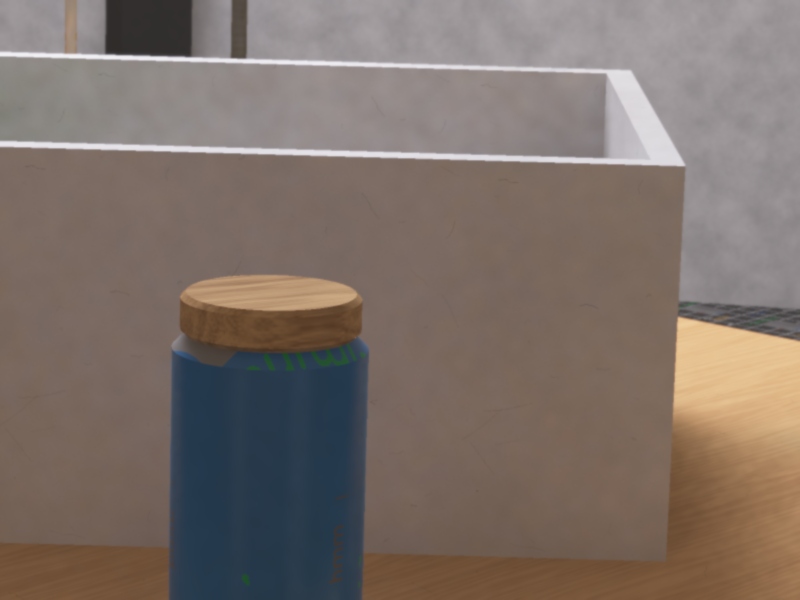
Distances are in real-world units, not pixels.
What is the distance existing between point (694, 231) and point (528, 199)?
3.523 m

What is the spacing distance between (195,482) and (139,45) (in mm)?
3514

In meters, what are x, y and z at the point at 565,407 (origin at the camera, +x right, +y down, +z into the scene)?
(0.069, 0.045, 1.208)

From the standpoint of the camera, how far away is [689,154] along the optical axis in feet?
15.296

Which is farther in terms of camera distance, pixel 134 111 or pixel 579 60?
pixel 579 60

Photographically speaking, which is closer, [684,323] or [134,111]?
[134,111]

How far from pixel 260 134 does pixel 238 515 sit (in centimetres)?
50.1

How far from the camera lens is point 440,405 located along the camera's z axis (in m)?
1.208

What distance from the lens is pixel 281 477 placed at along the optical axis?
99.5 cm

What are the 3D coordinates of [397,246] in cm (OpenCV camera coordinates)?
(-0.1, -2.2, 119.4)

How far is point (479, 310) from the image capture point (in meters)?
1.199

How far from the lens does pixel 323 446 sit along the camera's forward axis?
999 mm

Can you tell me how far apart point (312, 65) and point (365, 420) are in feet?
1.561

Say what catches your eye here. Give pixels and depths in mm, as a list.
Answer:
- jar [268,441]: 992 mm

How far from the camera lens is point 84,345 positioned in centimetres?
120.3

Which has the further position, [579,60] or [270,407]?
[579,60]

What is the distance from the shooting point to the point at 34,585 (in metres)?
1.165

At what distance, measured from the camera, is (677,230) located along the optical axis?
1.192 metres
